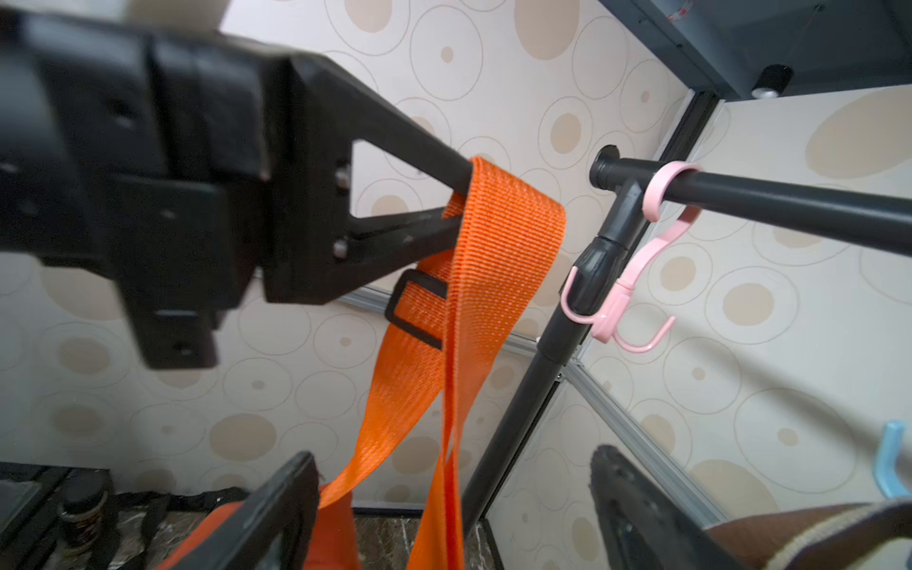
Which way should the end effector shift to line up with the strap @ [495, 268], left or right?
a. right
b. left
a
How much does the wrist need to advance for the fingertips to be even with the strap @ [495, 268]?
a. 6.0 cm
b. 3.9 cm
b
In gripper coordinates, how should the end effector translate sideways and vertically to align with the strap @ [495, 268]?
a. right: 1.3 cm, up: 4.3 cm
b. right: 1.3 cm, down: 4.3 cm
a
